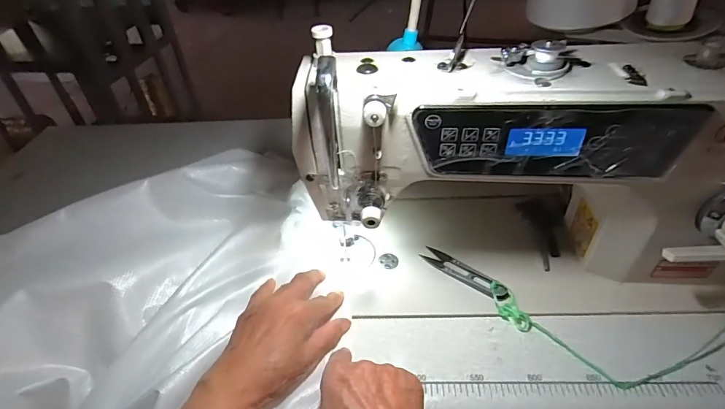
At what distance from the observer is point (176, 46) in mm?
1827

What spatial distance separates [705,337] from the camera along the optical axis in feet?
1.16

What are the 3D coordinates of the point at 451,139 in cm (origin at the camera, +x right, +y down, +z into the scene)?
(6.9, -5.0, 31.6)

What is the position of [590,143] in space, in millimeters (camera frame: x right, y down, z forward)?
(172, -46, 310)

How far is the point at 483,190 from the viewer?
525mm

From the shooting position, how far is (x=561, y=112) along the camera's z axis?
0.970 feet

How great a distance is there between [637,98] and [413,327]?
0.26 m

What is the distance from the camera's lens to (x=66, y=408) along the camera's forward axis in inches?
13.09

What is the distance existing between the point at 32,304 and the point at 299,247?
23.8cm

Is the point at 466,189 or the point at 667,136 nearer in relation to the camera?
the point at 667,136

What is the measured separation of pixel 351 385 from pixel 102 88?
5.543 ft

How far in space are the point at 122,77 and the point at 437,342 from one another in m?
1.68

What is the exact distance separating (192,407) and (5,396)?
0.15 m

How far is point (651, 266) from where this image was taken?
0.39 m

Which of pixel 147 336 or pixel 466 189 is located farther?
pixel 466 189

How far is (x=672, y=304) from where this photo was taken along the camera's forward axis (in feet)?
1.28

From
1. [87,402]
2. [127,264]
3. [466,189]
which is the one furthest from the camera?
[466,189]

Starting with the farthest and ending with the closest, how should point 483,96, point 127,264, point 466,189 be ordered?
1. point 466,189
2. point 127,264
3. point 483,96

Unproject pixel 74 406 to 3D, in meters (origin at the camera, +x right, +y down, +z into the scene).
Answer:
(-0.236, 0.166, 0.336)

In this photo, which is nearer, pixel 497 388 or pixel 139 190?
pixel 497 388

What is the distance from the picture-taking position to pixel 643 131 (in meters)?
0.30

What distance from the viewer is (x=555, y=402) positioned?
0.34 metres

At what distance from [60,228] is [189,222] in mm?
115
